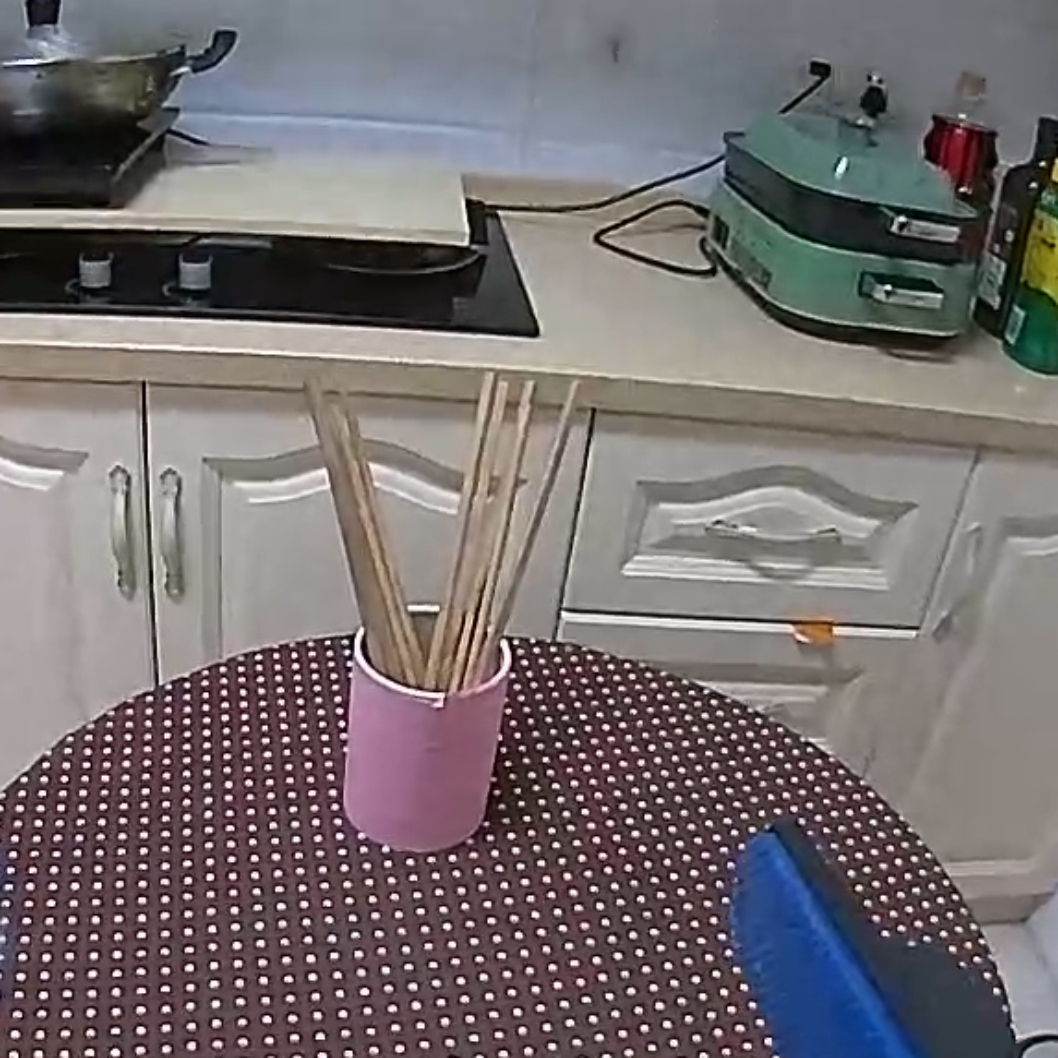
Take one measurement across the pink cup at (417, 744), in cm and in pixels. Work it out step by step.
Physical span ~ 7.6 cm
Edges: (348, 740), (496, 750)
Apparent span = sqrt((496 - 348)**2 + (750 - 740)**2) = 148 px
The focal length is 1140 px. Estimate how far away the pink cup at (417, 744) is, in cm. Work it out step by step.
Depth = focal length * physical span / apparent span = 1140 * 7.6 / 148 = 58.5 cm
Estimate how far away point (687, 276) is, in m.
1.250
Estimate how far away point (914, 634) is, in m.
1.117
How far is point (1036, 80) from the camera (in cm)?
130.4
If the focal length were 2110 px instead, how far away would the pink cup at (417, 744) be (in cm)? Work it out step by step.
Depth = focal length * physical span / apparent span = 2110 * 7.6 / 148 = 108.4 cm
